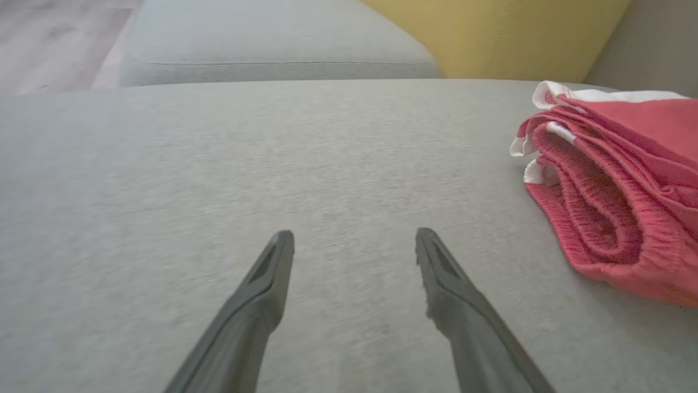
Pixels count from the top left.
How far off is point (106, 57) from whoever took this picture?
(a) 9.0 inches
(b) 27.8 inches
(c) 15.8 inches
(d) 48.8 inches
(d) 48.8 inches
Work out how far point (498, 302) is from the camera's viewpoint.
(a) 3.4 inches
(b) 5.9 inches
(b) 5.9 inches
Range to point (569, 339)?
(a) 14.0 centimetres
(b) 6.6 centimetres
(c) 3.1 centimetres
(a) 14.0 centimetres
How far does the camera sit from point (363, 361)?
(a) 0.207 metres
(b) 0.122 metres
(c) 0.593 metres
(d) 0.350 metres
(b) 0.122 metres
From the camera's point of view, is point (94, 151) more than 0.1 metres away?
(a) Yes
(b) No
(a) Yes
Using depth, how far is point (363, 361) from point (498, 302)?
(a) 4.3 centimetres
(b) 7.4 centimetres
(b) 7.4 centimetres
